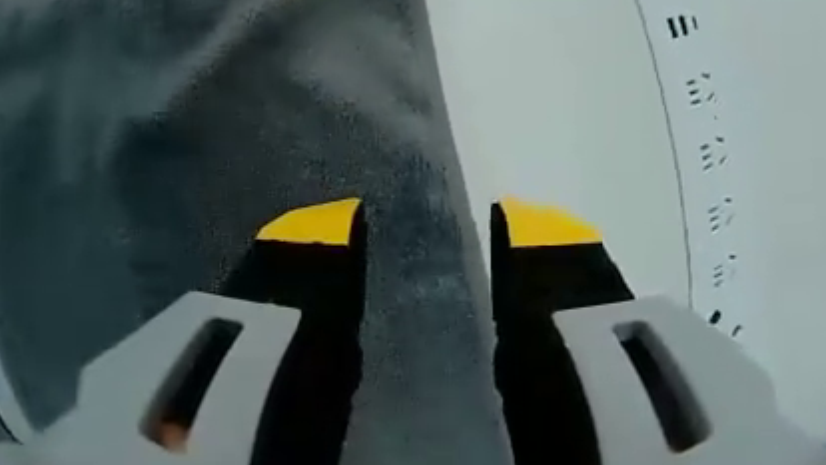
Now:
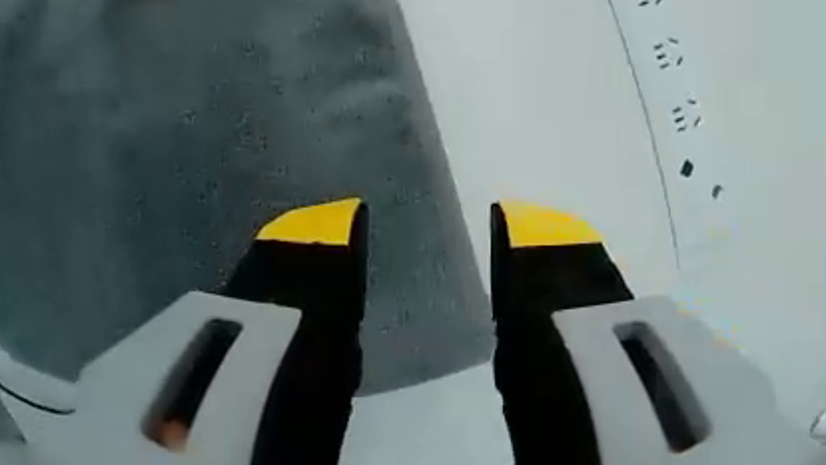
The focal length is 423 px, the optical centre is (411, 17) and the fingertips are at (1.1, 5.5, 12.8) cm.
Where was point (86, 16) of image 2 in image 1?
[98, 158]
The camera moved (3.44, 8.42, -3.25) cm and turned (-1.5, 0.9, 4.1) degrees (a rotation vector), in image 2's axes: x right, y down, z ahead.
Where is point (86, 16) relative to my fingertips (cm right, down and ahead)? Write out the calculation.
Match in image 1: (98, 158)
Lens distortion: too large to triangulate
Depth by eye ≈ 20.3 cm
Right of the camera ≈ -19.9 cm
Down from the camera ≈ 0.0 cm
From the fingertips = (right, down, depth) - fingertips = (-19.9, 0.0, 20.3) - (1.1, 5.5, 12.8) = (-21.0, -5.5, 7.5) cm
Between the fingers? no
